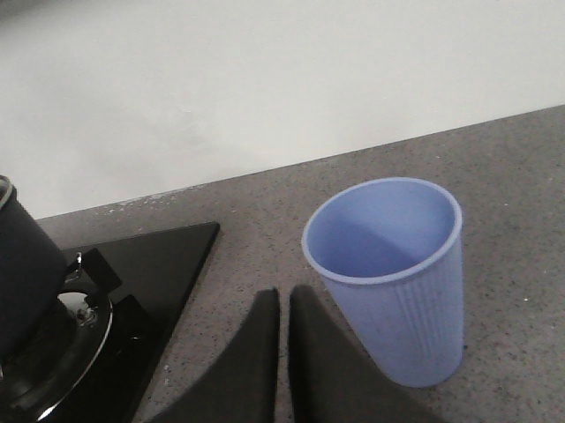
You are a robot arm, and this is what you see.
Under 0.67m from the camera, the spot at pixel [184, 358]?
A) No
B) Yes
B)
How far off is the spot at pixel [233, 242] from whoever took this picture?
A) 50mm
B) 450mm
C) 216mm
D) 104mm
B)
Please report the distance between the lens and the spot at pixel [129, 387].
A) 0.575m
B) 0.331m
B)
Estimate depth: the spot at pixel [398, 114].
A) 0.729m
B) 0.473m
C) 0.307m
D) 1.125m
B)
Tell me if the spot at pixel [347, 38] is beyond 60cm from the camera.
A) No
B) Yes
A)
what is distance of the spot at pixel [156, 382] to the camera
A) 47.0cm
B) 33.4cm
B)
